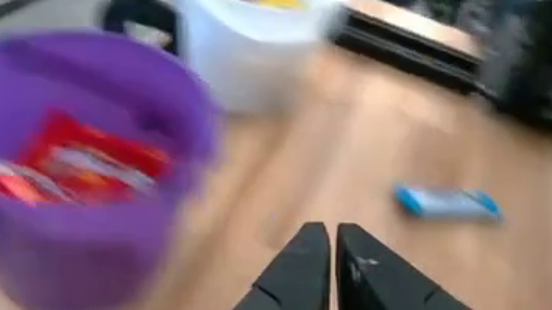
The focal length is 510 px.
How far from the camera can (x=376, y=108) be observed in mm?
535

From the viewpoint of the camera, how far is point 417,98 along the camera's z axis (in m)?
0.567

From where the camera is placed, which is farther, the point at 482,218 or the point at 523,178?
the point at 523,178

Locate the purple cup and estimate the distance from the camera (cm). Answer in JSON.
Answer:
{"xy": [66, 181], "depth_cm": 29.8}

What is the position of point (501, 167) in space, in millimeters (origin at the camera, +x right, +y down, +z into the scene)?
(227, 13, 502)

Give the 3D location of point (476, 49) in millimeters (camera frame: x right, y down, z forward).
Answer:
(271, -143, 677)

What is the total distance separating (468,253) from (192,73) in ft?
0.859

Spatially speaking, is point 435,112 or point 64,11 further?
point 64,11

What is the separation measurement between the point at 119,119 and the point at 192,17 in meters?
0.127

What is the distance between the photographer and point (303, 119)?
1.614 ft

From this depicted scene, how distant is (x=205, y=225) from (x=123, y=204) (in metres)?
0.153

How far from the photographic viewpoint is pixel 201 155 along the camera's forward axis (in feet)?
0.830

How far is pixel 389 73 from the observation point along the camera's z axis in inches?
23.50

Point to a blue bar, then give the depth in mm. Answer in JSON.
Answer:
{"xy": [449, 201], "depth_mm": 429}

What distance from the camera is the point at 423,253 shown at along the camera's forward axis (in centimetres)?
39.3

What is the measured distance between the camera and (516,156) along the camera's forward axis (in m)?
0.523

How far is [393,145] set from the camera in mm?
490

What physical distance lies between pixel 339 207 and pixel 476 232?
12.1 cm

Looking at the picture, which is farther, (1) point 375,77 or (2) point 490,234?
(1) point 375,77
